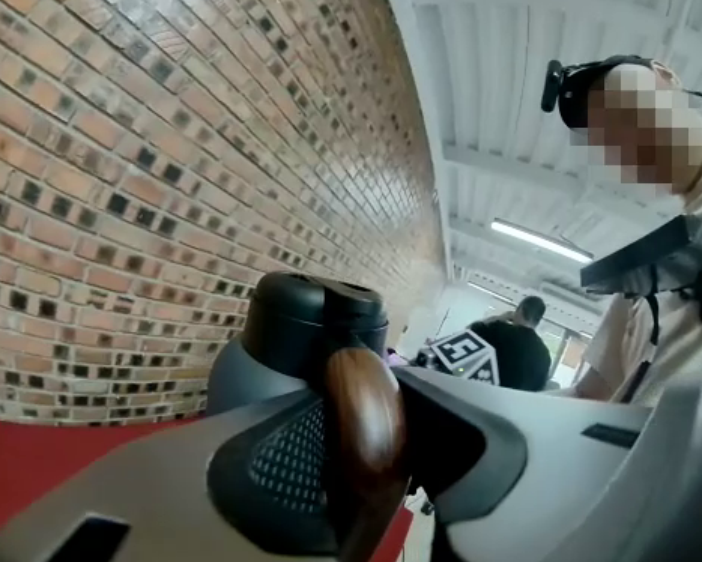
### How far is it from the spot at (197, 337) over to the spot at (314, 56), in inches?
It comes to 41 inches.

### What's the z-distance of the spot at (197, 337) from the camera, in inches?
The spot at (197, 337) sits about 27 inches away.

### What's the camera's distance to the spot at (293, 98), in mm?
Roughly 575 millimeters from the viewpoint.

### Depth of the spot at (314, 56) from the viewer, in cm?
53 centimeters or so.

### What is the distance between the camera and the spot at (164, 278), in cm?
Depth: 53 centimeters.

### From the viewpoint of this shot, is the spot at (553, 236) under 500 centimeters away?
Yes.

